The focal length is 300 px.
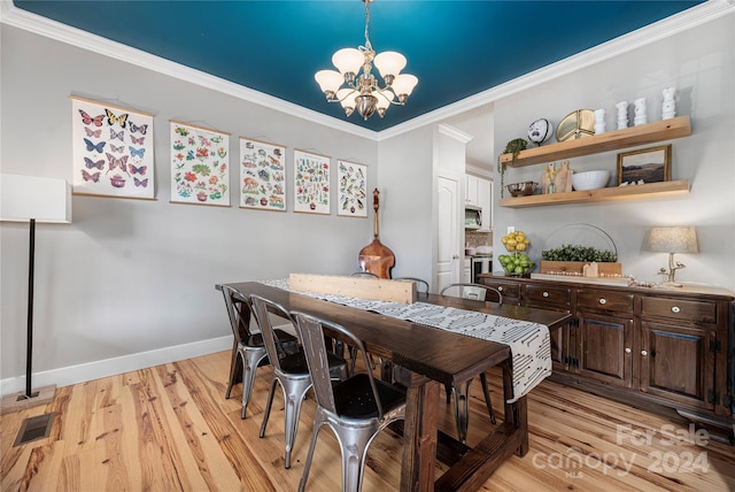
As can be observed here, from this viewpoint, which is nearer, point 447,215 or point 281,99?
point 281,99

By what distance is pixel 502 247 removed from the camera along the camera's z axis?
10.3ft

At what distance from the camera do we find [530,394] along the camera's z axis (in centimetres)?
229

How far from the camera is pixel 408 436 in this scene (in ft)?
3.48

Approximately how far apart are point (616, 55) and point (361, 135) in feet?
9.33

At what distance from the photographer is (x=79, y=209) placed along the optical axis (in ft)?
7.89

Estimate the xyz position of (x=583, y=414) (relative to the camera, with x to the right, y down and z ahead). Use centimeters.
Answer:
(144, 112, 200)

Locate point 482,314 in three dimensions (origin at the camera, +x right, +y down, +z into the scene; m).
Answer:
(0.61, 0.36, 1.60)

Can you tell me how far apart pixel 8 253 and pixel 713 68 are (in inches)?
203

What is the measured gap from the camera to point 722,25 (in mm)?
2055

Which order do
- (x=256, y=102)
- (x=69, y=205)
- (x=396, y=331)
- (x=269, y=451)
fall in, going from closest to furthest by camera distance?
(x=396, y=331)
(x=269, y=451)
(x=69, y=205)
(x=256, y=102)

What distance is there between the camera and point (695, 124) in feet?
7.04

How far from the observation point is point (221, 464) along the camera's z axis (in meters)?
1.54

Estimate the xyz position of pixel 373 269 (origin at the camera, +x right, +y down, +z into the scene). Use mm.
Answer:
(87, 326, 4160)

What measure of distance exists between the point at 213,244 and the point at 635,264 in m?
3.78

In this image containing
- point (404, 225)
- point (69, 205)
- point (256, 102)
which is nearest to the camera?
point (69, 205)

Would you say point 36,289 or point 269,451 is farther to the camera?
point 36,289

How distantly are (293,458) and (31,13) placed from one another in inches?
138

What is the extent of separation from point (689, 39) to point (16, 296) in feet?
17.2

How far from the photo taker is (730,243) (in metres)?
2.01

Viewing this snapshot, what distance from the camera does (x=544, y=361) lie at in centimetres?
131

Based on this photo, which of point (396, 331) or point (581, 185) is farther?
point (581, 185)

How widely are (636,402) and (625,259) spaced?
1.06 m
